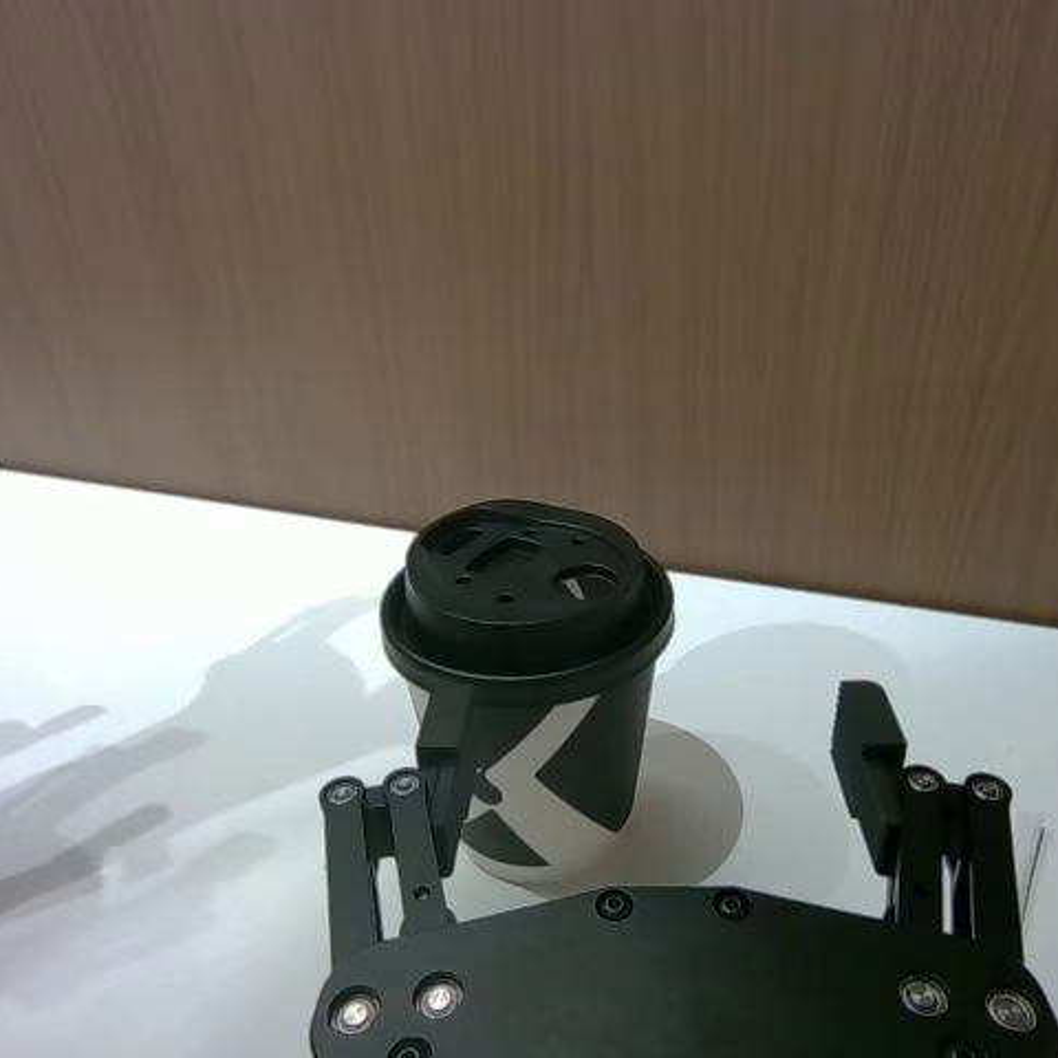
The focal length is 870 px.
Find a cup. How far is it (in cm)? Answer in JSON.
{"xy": [525, 607], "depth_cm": 24.3}
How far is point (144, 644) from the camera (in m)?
0.413
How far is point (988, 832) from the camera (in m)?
0.141
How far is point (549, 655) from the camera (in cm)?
23.6
